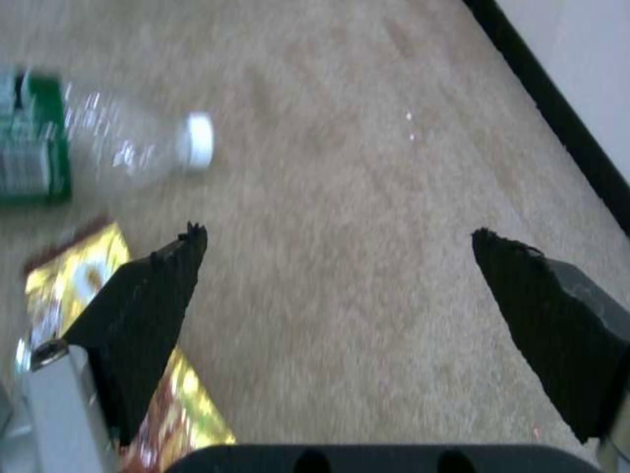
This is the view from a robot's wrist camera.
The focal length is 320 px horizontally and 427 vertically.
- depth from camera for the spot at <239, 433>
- 0.210 m
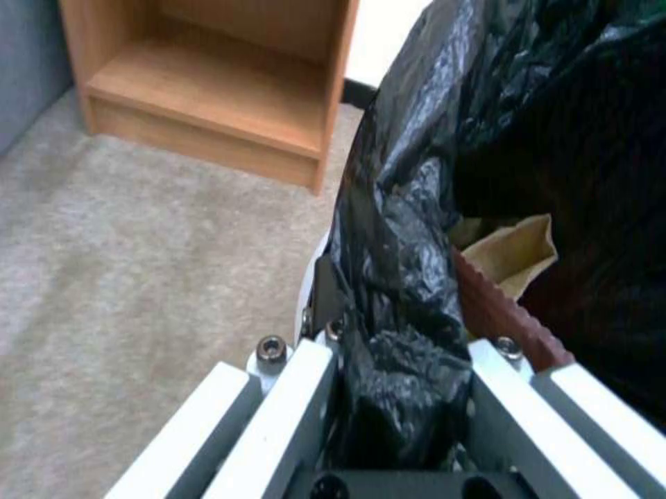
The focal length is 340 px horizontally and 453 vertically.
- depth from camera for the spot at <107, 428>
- 0.326 m
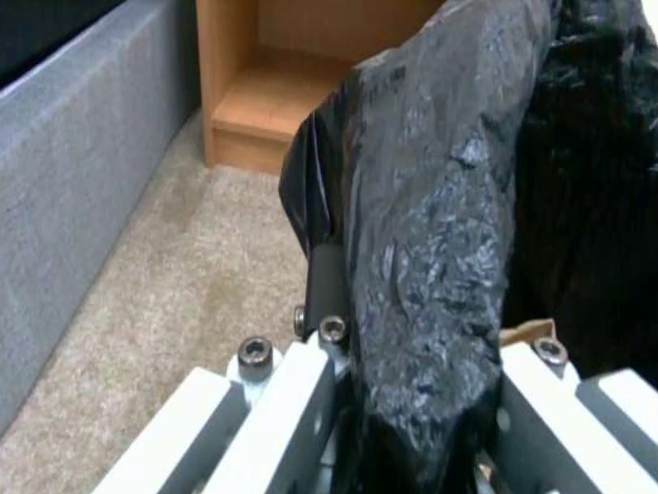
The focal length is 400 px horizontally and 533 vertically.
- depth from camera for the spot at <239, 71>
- 0.752 m
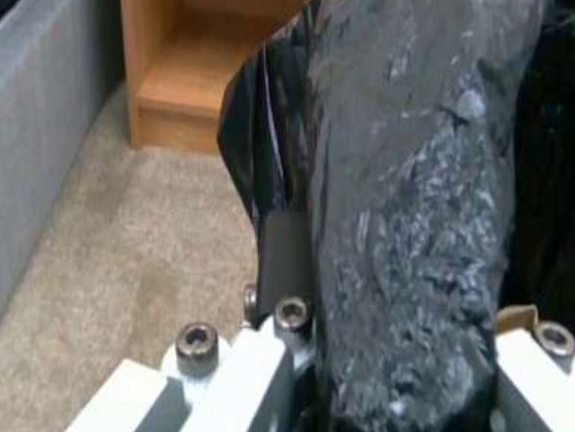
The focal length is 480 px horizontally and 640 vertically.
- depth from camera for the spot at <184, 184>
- 0.705 m
